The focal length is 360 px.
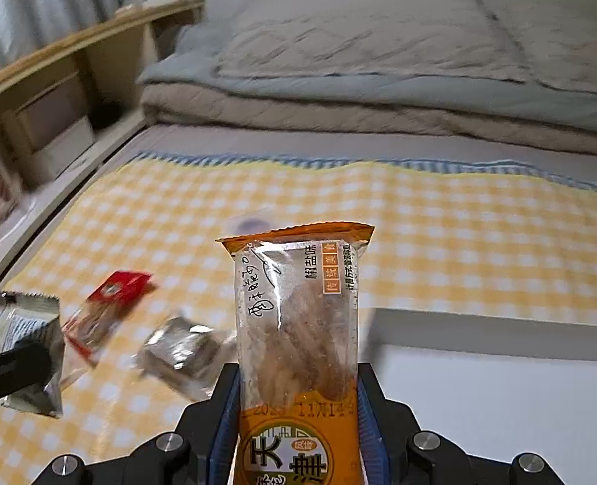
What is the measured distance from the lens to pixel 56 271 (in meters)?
0.427

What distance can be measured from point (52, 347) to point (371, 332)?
0.820 feet

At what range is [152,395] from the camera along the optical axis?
29.3cm

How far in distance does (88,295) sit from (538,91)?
888 millimetres

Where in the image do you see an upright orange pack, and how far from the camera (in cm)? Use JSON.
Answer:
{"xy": [300, 393], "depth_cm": 9.9}

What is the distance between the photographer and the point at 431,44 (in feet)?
2.226

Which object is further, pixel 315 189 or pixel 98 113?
pixel 98 113

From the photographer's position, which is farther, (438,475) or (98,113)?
(98,113)

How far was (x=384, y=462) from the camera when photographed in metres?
0.068

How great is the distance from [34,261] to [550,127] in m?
0.980

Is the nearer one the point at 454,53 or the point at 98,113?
the point at 454,53

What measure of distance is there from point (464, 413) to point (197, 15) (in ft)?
4.107

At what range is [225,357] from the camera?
0.318m

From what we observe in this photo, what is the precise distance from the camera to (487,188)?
1.533 ft

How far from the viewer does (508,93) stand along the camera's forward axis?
1.984 ft

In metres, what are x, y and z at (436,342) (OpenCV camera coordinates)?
(0.123, 0.087, 0.293)

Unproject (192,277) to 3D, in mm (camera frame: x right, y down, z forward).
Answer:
(-126, 40, 414)

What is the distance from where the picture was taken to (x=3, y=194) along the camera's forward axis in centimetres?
52.0
